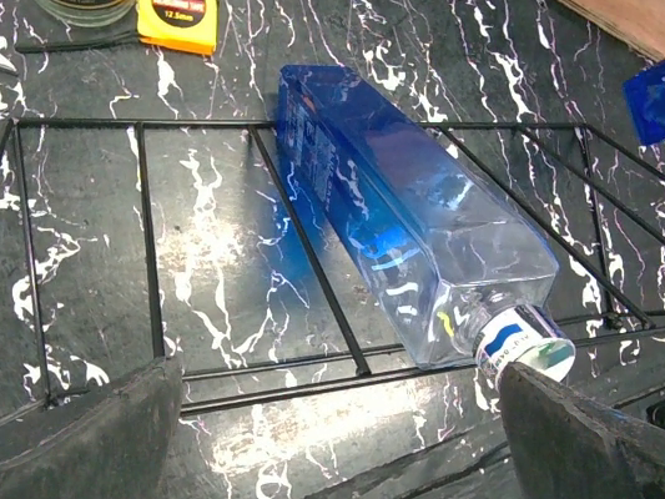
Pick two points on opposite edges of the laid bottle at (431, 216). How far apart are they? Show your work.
Real size ≈ 7.7 cm
Edge pixels: (359, 270), (481, 181)
Size in the image = √((481 − 359)² + (270 − 181)²) = 151 px
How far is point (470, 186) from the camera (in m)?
0.26
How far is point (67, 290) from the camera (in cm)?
38.1
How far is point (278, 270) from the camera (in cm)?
43.3
